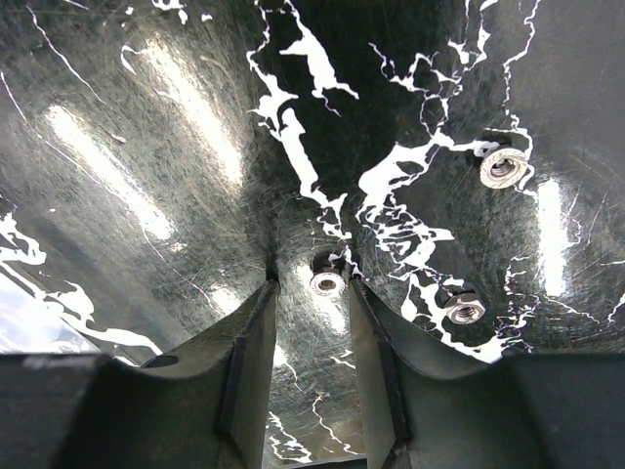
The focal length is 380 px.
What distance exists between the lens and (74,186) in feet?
0.393

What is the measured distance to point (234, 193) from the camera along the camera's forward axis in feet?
0.399

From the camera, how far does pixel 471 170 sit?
4.57 inches

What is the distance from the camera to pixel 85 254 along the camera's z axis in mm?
139

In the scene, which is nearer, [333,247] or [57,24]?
[57,24]

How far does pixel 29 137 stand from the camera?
0.358ft

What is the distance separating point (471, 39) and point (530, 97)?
0.079 feet

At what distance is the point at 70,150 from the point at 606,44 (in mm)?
147

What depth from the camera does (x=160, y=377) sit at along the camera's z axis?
4.2cm

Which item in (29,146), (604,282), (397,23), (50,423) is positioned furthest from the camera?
(604,282)

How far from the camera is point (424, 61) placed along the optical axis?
95mm

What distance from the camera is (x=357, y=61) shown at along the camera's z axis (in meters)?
0.095

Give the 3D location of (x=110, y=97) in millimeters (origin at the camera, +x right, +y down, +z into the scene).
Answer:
(-55, -38, 102)

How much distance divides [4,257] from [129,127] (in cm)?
8.1

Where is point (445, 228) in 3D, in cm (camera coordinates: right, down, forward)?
(4.4, -0.4, 13.1)

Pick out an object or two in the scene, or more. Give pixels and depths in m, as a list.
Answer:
- nut [327,281]: 0.145 m

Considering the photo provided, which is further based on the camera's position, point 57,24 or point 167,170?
point 167,170

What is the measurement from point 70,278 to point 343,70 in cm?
12.8
